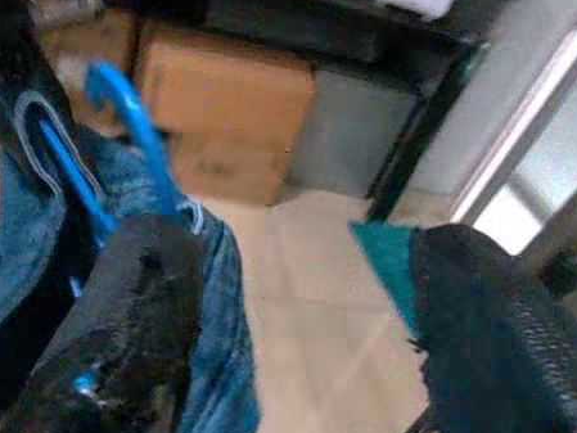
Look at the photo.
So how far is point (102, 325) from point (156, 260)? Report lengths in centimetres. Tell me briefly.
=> Around 1.4cm.
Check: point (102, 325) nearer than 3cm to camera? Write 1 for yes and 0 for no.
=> 0
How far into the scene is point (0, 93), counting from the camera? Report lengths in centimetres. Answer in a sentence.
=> I'd estimate 23.3cm.
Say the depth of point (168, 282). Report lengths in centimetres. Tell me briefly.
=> 7.4cm from the camera.
